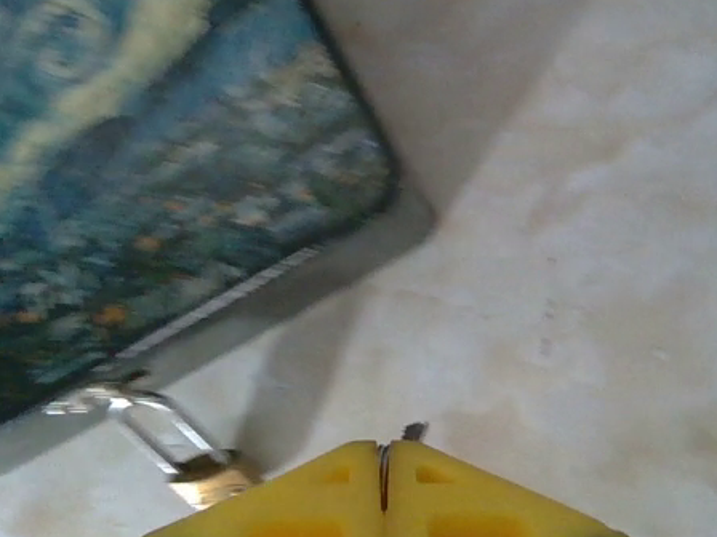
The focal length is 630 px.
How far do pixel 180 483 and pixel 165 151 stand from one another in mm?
131

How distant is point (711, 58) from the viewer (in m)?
0.228

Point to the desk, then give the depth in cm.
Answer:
[695,168], 22.8 cm

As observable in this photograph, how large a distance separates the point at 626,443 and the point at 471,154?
0.123 metres

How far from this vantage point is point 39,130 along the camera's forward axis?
20.2 cm

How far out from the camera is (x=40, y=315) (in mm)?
197

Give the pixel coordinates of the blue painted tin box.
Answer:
(72, 120)

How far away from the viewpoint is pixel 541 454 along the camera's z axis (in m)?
0.236

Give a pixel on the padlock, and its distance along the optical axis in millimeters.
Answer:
(202, 477), 244 millimeters

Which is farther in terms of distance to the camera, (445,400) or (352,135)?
(445,400)

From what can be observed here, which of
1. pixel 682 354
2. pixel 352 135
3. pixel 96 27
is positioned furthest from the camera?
pixel 682 354

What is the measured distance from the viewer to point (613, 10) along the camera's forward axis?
0.239 metres

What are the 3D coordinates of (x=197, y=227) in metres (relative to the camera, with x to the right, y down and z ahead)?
(-0.047, -0.012, 0.184)

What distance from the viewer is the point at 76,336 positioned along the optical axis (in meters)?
0.193

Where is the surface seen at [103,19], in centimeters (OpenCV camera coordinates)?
(-8.1, -7.9, 19.8)

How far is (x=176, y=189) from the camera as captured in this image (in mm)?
187

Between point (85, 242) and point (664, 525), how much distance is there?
0.218 metres

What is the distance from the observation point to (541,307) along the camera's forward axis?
9.42 inches

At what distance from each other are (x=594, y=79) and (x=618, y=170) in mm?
37

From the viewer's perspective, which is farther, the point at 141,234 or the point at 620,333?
the point at 620,333
